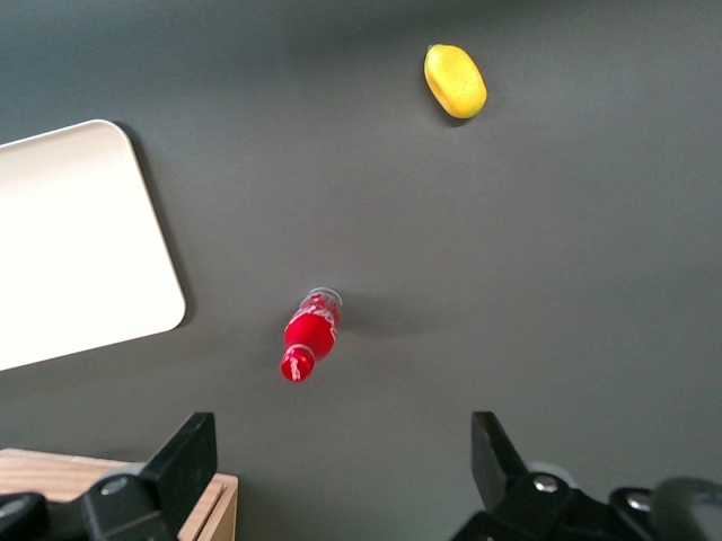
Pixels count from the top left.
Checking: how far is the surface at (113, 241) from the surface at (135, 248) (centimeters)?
2.9 centimeters
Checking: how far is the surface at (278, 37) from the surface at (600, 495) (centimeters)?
72.5 centimeters
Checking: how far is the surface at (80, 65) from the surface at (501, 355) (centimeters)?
61.6 centimeters
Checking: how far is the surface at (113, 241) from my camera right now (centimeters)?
53.6 centimeters
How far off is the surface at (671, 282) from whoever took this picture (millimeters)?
538 millimeters
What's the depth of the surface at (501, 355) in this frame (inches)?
22.0 inches
